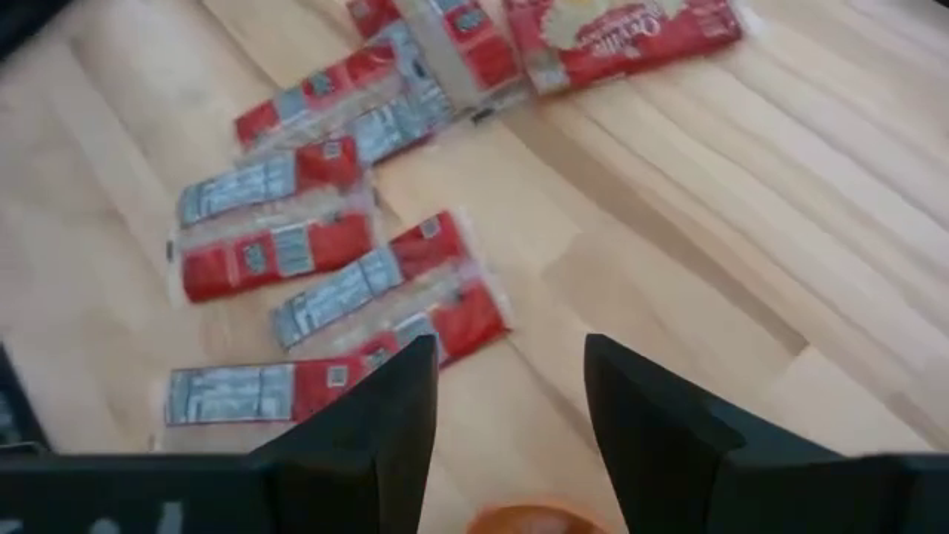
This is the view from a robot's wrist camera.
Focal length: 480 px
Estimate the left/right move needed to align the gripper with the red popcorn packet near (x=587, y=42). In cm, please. 7.8 right
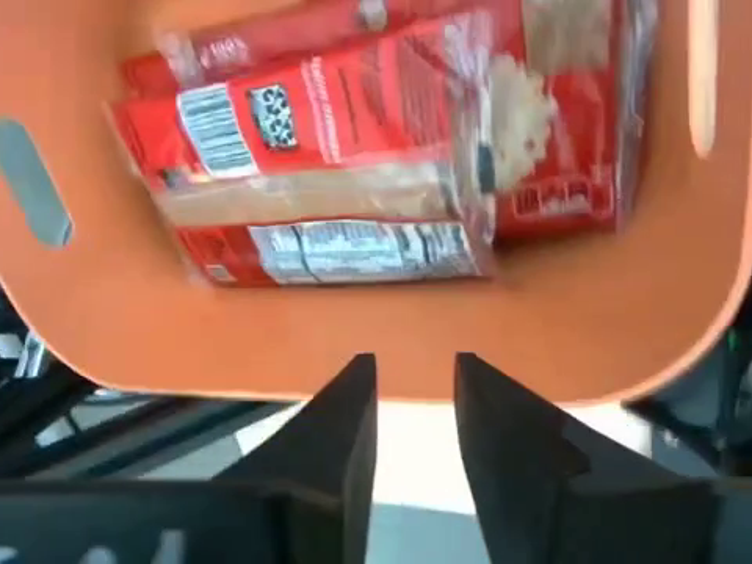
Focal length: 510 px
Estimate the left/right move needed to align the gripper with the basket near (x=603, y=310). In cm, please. 6.9 right
